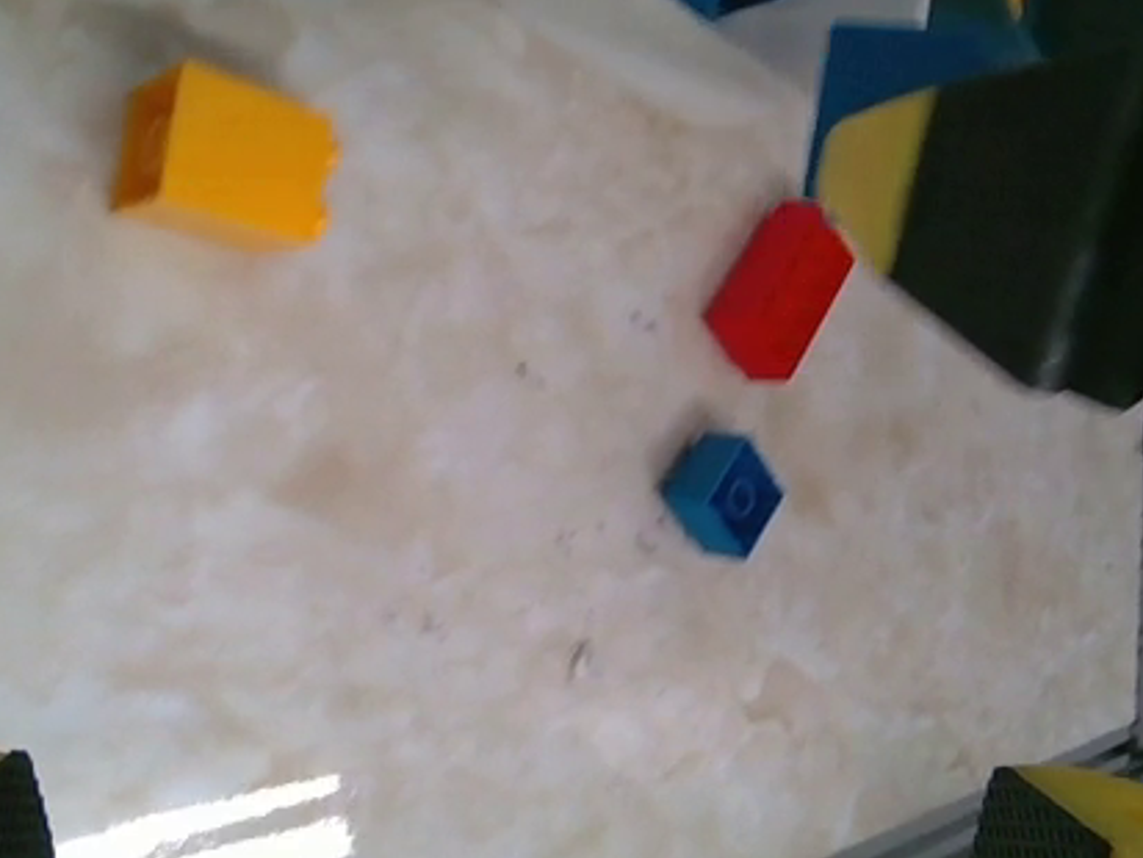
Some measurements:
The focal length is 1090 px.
Poking the red lego @ (770, 308) so it moves away from the image's vertical centre line: left or right side?
Left

Suppose the red lego @ (770, 308) gets nudged to the left in the picture; would it end up more centred?
Yes

Using top-left origin pixel coordinates, which of the small blue brick @ (720, 488) or the red lego @ (770, 308) has the maximum vertical coordinate?
The small blue brick

